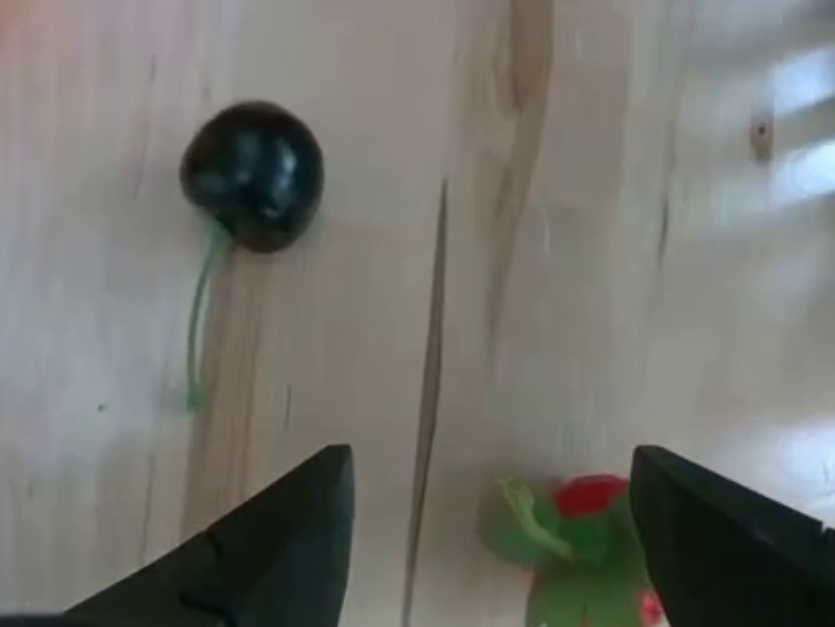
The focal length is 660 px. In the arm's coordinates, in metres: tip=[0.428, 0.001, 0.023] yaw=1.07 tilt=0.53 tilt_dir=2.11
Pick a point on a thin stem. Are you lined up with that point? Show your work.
Thin stem: at (197, 326)
Spot straight below the gripper: (456, 461)
Offset right in the image ≈ -0.053 m
Offset up in the image ≈ 0.026 m
Image right, in the arm's axes = (cos(yaw), sin(yaw)) = (cos(1.07), sin(1.07)) = (0.480, 0.877)
Image up, in the arm's axes = (-sin(yaw), cos(yaw)) = (-0.877, 0.480)
Move = offset right × image right + offset up × image up = -0.053 × (0.480, 0.877) + 0.026 × (-0.877, 0.480) = (-0.048, -0.034) m
New position = tip + move = (0.428, 0.001) + (-0.048, -0.034) = (0.380, -0.033) m
Length of the move = √((-0.048)² + (-0.034)²) = 0.059 m
Lined up (within 0.02 m)? 0.059 ≥ 0.02, so no
